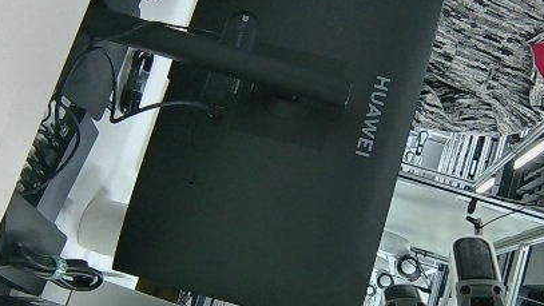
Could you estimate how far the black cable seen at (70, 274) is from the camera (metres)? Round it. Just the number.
0.71
